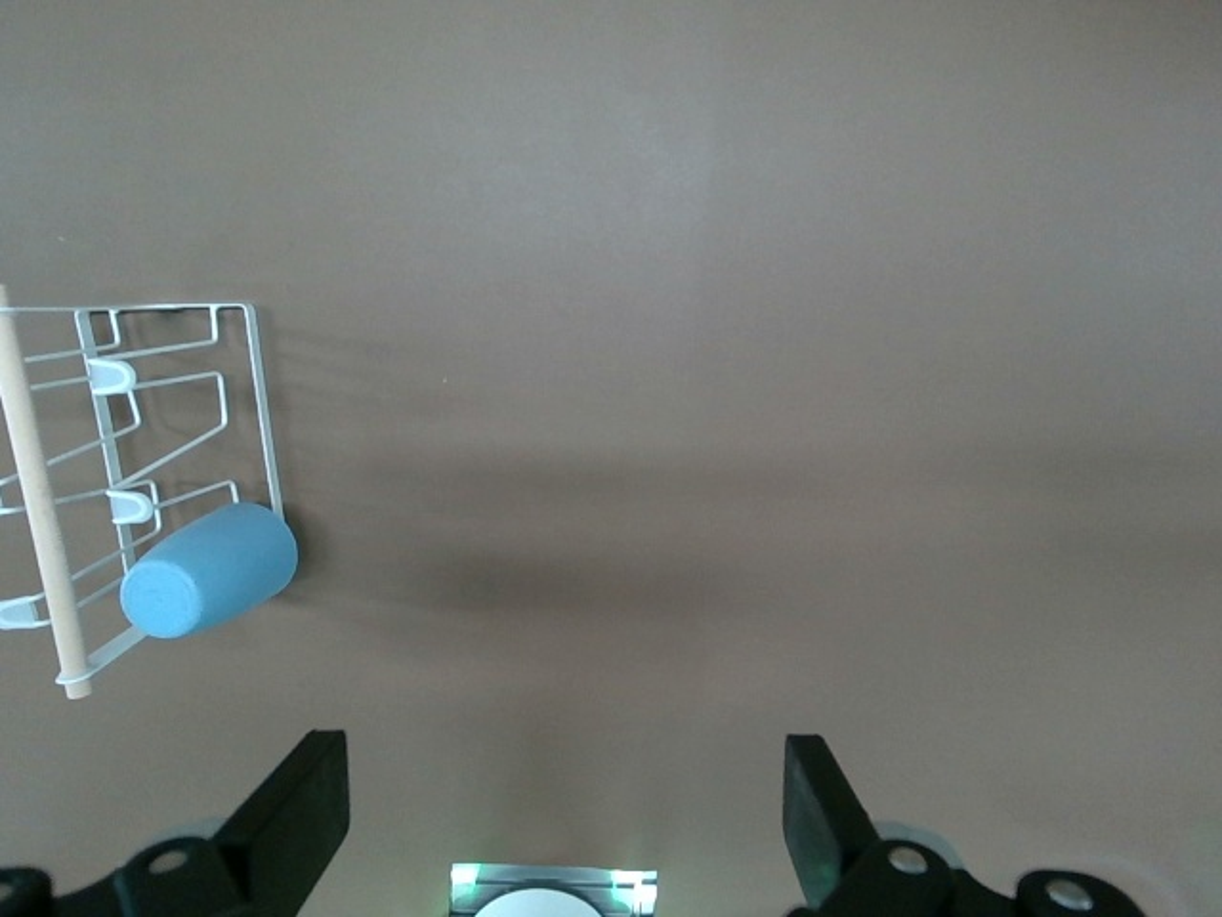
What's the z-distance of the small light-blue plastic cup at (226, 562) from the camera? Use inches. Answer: 19.5 in
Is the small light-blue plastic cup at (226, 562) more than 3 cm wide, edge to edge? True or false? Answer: true
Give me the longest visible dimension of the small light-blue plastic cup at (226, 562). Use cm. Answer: 13.0 cm
